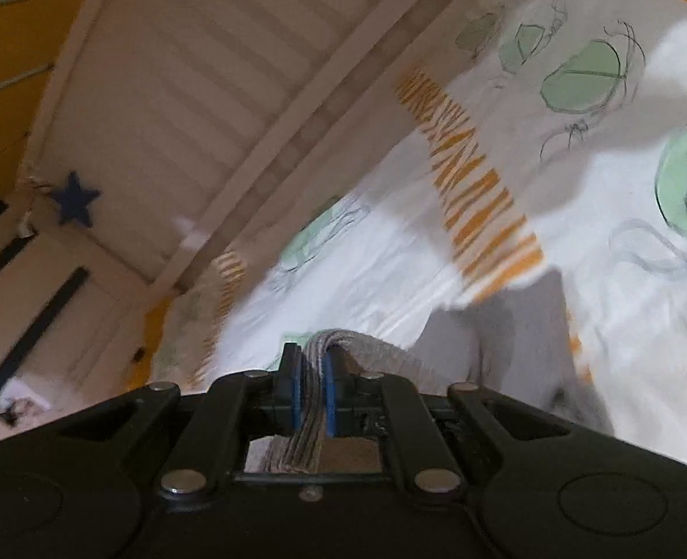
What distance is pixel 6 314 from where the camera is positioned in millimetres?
1142

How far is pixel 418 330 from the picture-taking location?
47.3 cm

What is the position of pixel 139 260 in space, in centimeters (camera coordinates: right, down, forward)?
(-82.4, -7.1, 160.6)

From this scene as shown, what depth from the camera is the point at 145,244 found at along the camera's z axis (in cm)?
155.7

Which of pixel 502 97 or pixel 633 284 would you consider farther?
pixel 502 97

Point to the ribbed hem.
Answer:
(354,345)

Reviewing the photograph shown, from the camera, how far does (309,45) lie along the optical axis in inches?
42.85

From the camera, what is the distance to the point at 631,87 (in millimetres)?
347

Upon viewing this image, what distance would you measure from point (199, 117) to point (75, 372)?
957 mm

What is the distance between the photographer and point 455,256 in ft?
1.616

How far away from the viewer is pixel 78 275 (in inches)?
56.63

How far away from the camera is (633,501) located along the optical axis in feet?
0.147

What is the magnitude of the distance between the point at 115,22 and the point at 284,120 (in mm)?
657

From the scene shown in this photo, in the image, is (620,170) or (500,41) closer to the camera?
(620,170)

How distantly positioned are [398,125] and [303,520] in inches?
37.86

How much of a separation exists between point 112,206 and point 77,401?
0.743m

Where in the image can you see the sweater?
(504,339)

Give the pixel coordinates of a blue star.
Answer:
(74, 206)

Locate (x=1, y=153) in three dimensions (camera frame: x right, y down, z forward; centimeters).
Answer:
(-118.1, -42.4, 109.6)
